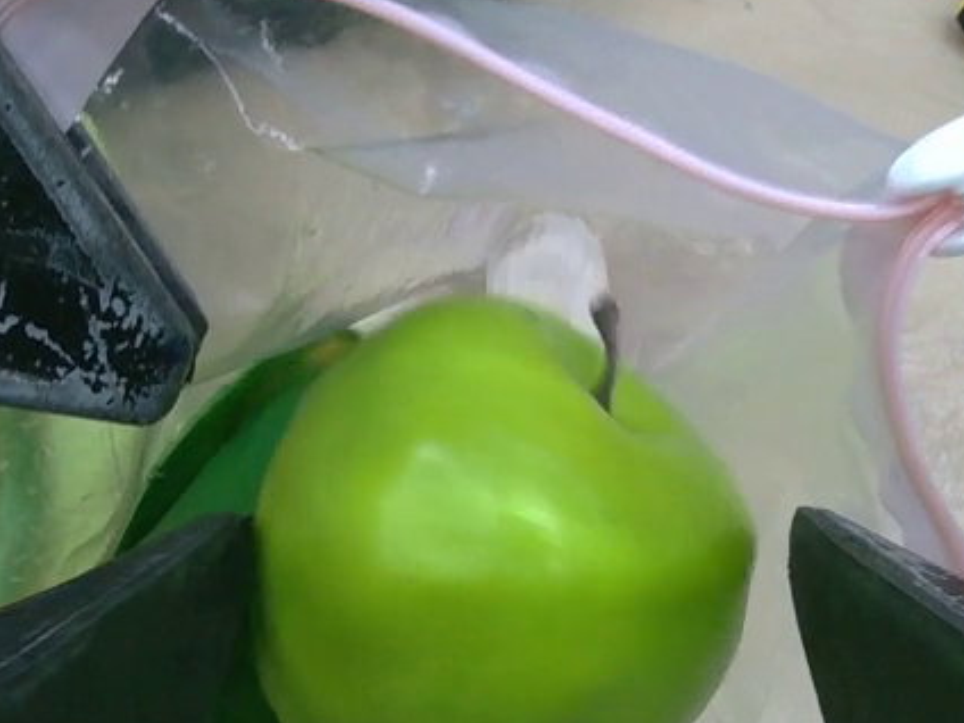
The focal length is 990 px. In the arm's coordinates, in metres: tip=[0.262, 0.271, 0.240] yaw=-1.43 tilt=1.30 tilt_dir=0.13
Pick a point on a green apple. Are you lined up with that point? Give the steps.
Green apple: at (510, 526)
Spot straight below the gripper: (508, 530)
Offset right in the picture ~ 0.000 m
Offset up in the picture ~ -0.008 m
Picture right, in the arm's axes = (cos(yaw), sin(yaw)) = (cos(-1.43), sin(-1.43)) = (0.140, -0.990)
Picture up, in the arm's axes = (-sin(yaw), cos(yaw)) = (0.990, 0.140)
Move = offset right * picture right + offset up * picture up = 0.000 * (0.140, -0.990) + (-0.008) * (0.990, 0.140) = (-0.008, -0.001) m
New position = tip + move = (0.262, 0.271) + (-0.008, -0.001) = (0.254, 0.270) m
Distance to move = sqrt((-0.008)**2 + (-0.001)**2) = 0.008 m
Lined up (within 0.02 m)? 0.008 < 0.02, so yes
